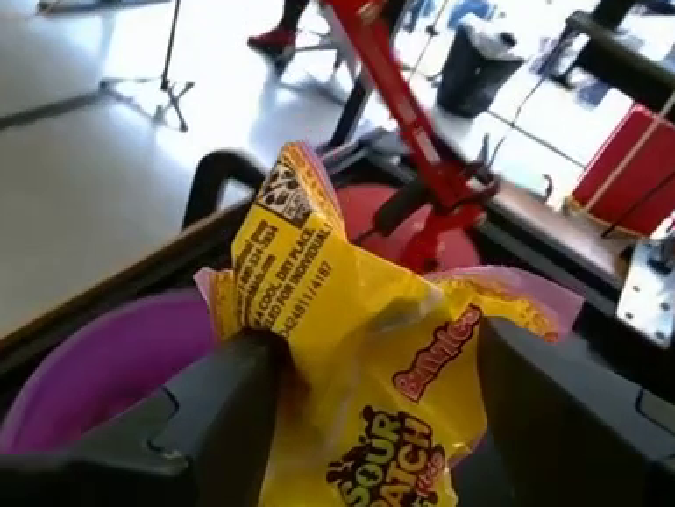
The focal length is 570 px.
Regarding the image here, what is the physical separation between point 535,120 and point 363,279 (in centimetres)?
338.7

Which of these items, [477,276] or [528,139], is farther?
[528,139]

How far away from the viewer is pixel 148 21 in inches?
101.25

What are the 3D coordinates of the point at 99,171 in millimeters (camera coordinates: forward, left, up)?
(1732, 746, 258)

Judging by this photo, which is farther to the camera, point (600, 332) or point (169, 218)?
point (169, 218)

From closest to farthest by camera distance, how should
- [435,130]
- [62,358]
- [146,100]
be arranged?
[62,358], [435,130], [146,100]

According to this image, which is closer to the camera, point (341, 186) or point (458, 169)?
point (458, 169)

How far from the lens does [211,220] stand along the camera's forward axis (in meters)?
0.416

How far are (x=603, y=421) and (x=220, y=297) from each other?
6.6 centimetres

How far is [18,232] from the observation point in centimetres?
144.7

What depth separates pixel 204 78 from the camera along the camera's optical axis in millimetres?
2372

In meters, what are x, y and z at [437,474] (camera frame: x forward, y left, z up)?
(0.102, -0.018, -0.039)

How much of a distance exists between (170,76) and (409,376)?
7.891 ft

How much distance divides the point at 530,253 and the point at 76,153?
1.592m

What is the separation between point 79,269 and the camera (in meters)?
1.427

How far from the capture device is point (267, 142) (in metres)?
2.186

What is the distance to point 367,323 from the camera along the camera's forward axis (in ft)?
0.307

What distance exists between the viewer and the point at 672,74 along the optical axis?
78.1 cm

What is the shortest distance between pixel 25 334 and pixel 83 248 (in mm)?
1287

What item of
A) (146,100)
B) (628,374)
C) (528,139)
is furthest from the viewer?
(528,139)

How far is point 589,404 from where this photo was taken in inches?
2.73

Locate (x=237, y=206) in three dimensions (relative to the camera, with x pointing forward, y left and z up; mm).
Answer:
(441, 79, 37)
